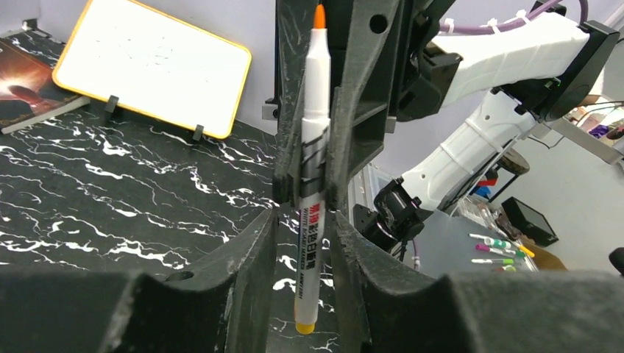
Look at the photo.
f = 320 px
Is the orange-tipped pen at (319, 25) less than 50 mm from the gripper's fingertips?
1. Yes
2. No
2
